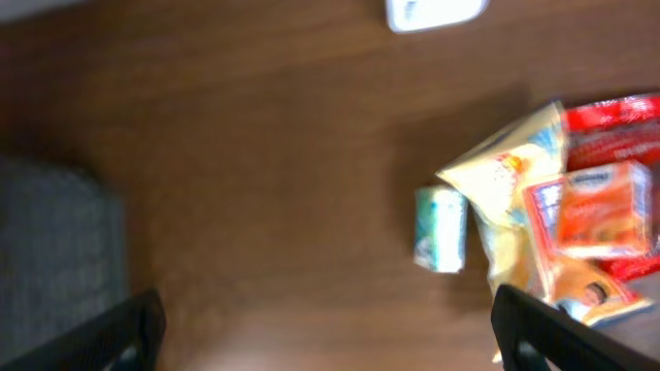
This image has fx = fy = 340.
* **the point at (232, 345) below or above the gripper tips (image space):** below
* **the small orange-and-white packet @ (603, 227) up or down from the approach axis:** down
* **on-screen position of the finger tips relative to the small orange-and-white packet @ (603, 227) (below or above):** below
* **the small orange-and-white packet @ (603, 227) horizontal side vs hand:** right
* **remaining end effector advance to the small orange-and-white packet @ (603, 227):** 5.6 inches
